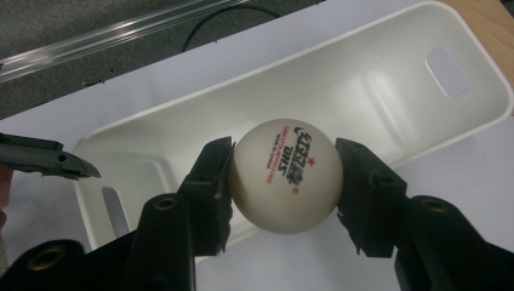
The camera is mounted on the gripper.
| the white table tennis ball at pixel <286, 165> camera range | 8.3 cm |
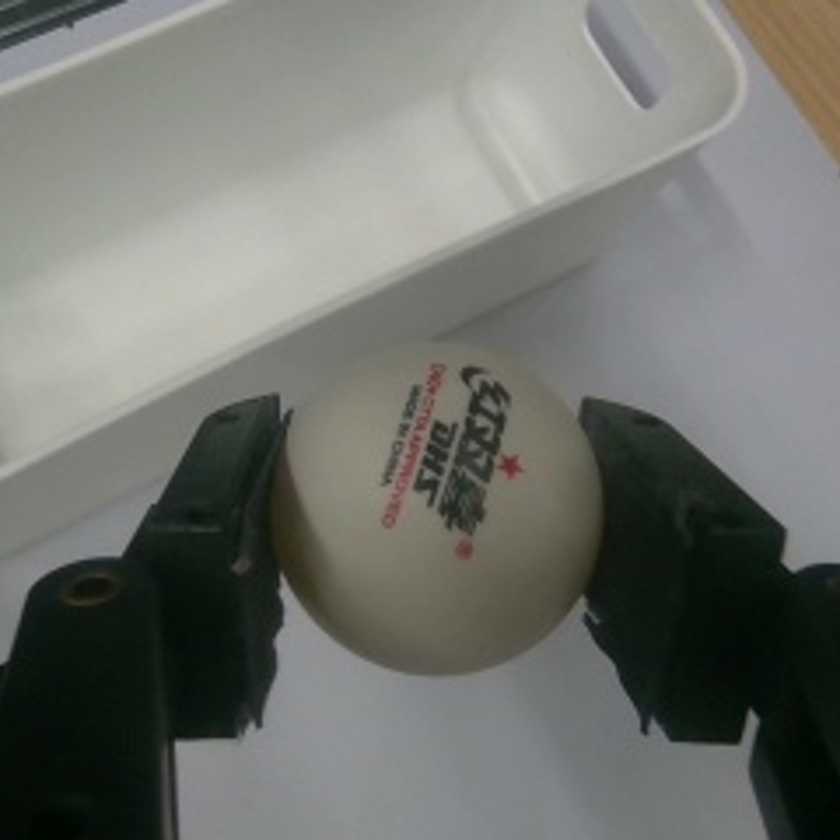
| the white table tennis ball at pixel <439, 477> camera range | 8.4 cm |
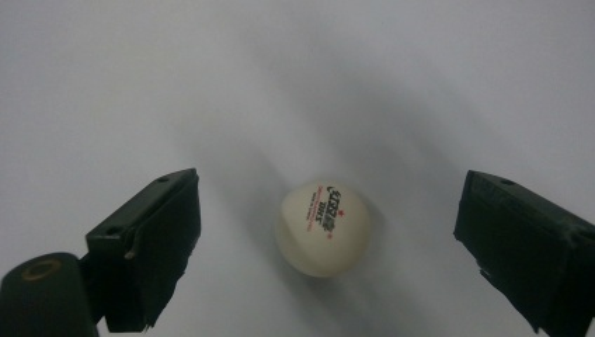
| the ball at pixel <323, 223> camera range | 11.0 cm |
